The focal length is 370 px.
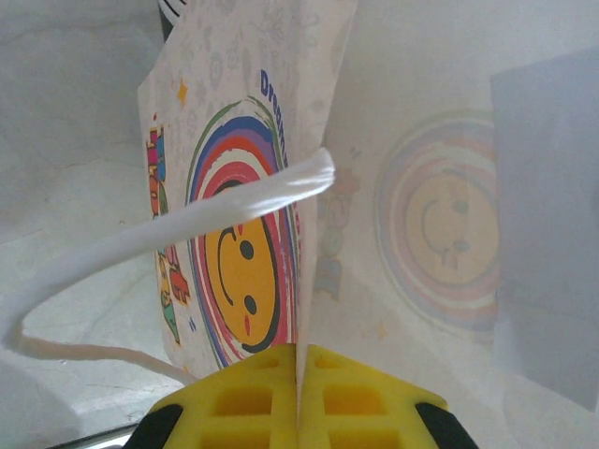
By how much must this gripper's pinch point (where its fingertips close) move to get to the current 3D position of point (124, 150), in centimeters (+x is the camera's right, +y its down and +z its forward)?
(-15.4, -10.3, 23.7)

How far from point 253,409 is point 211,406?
0.037ft

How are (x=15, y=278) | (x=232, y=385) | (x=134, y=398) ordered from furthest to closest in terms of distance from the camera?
(x=134, y=398)
(x=15, y=278)
(x=232, y=385)

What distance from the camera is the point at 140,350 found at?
323mm

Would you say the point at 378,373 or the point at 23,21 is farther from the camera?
the point at 23,21

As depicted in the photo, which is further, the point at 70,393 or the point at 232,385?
the point at 70,393

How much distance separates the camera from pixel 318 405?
0.208 feet

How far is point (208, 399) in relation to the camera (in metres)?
0.065

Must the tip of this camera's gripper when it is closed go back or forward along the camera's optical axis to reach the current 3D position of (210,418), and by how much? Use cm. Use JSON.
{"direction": "back", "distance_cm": 3.3}

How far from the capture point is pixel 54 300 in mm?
303

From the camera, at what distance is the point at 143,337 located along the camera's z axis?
12.79 inches

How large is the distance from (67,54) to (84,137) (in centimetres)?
7.5

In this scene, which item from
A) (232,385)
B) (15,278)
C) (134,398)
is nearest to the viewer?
(232,385)

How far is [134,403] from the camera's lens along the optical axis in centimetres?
31.9

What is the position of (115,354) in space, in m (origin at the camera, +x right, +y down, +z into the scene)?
(-0.153, 0.110, 0.313)

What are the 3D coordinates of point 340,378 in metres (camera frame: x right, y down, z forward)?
(0.009, 0.030, 0.072)

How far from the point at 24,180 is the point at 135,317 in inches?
5.78

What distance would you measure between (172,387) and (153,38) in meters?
0.325

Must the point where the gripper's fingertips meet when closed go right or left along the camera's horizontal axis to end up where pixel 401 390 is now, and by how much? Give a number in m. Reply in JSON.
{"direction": "right", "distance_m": 0.019}

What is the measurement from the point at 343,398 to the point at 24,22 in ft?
1.294

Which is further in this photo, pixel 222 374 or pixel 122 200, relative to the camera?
pixel 122 200

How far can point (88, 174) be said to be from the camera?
31.8cm

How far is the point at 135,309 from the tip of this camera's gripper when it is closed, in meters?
0.274

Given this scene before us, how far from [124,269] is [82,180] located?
8.6 centimetres

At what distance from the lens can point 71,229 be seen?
1.020 ft

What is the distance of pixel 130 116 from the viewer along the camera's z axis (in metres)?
0.333

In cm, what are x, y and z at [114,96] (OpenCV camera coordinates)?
(-16.2, -11.7, 33.0)
